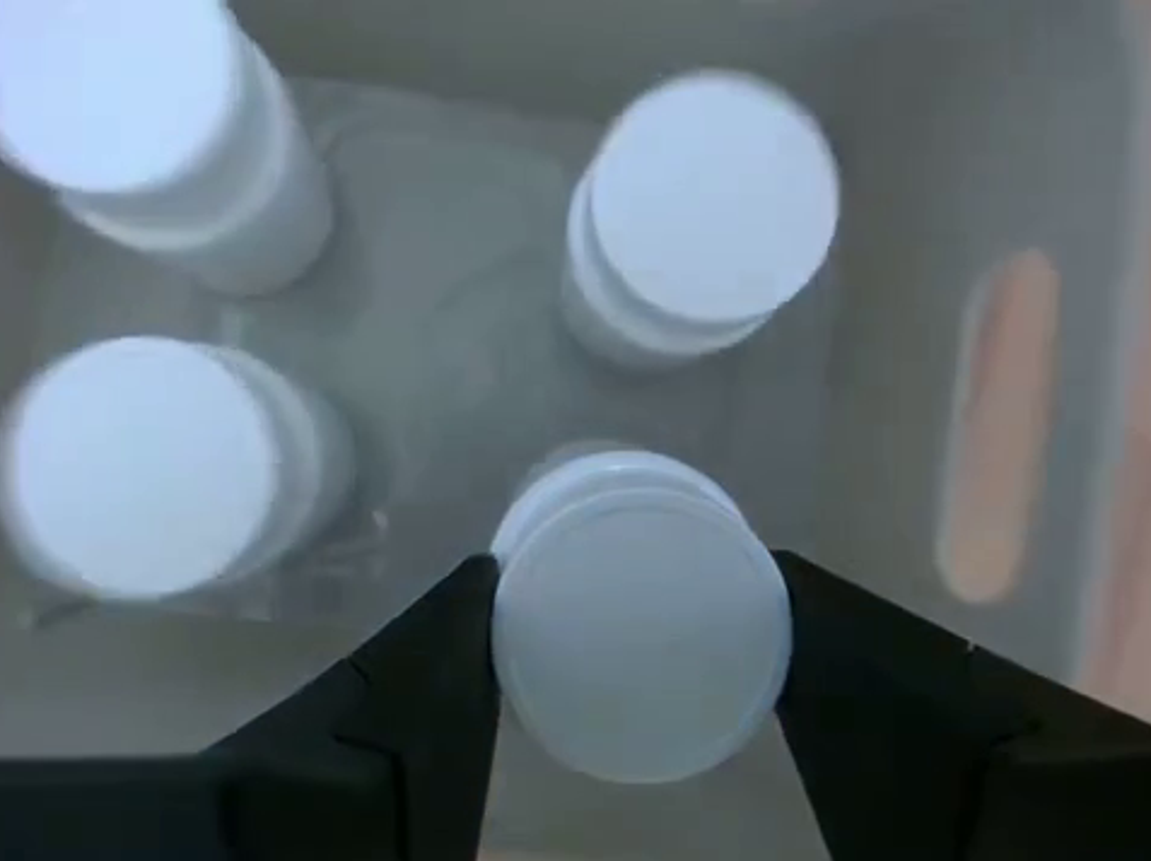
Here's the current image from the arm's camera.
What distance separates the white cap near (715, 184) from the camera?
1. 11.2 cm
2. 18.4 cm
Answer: 1
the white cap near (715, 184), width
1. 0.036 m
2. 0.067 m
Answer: 1
